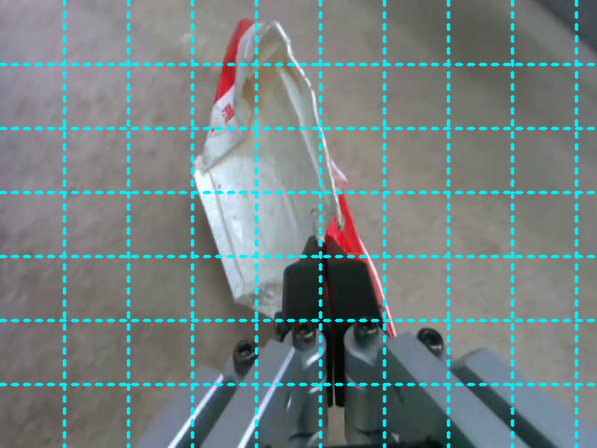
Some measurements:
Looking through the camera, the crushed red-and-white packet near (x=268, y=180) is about six inches away.
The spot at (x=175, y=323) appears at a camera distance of six inches.
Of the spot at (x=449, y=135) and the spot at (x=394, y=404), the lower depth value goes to the spot at (x=394, y=404).
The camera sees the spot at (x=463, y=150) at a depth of thirteen inches.
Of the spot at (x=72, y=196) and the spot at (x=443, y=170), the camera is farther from the spot at (x=443, y=170).
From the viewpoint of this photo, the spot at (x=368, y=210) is ten inches away.
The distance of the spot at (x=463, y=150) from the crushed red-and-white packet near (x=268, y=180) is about ten inches.
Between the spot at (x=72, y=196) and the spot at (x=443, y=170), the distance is twelve inches.
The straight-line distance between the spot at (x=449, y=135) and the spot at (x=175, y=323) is twelve inches.
